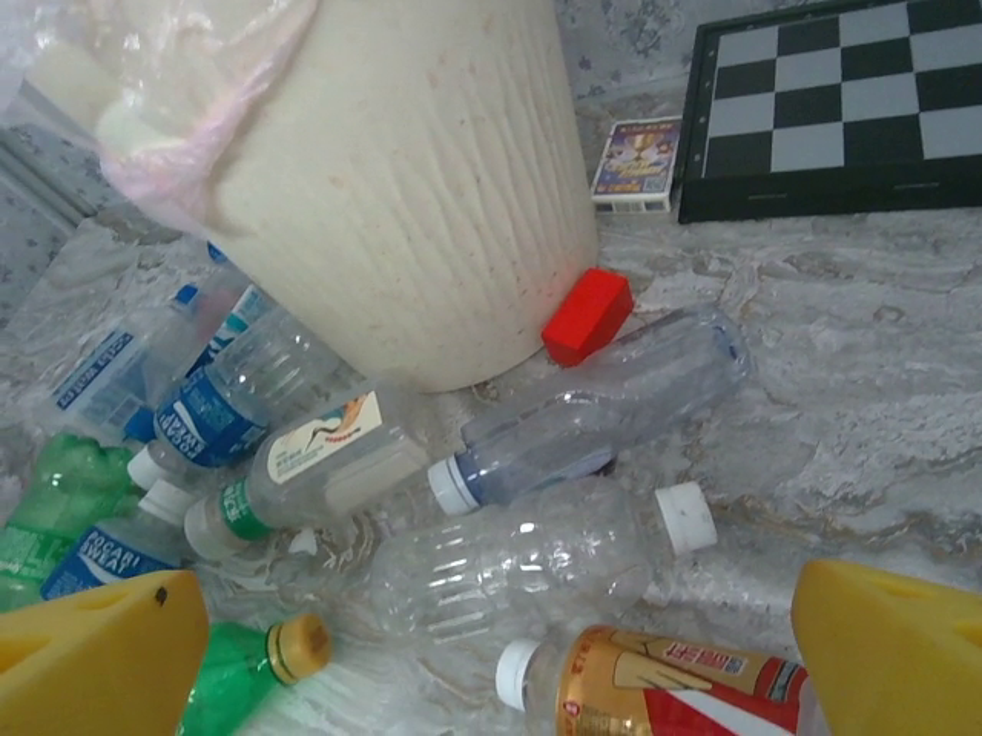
[request] Quick question: the green bottle at pixel (83, 486) or the red block at pixel (599, 305), which is closer to the gripper's fingertips?
[reply] the red block
[request] Is the checkerboard at pixel (850, 91) farther from the gripper's fingertips than 1 m, taking the shortest straight path? Yes or no?
[reply] no
[request] Say right or left: where is the red-and-orange labelled bottle at pixel (602, 681) relative to the gripper jaws in the photo?
[reply] right
